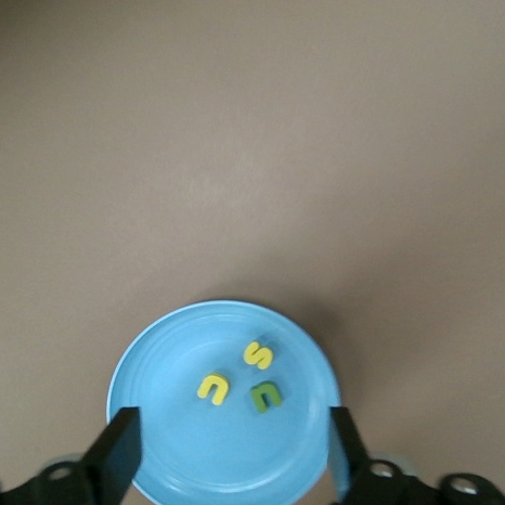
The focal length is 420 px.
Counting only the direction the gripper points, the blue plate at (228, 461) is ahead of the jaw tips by 19.7 centimeters.
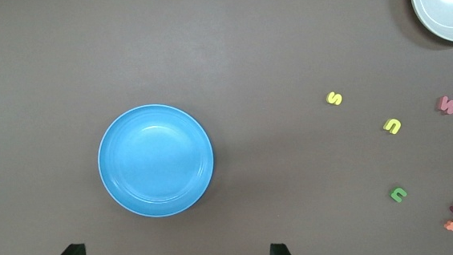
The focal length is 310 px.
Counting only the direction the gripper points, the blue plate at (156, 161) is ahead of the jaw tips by 38.6 centimeters.
